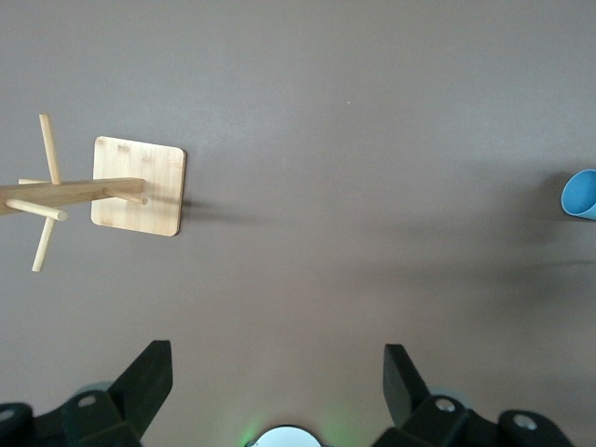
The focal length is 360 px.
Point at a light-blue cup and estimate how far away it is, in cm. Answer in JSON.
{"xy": [578, 197], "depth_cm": 61.2}
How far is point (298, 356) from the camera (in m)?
0.69
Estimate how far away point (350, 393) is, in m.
0.70
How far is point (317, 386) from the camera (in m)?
0.70
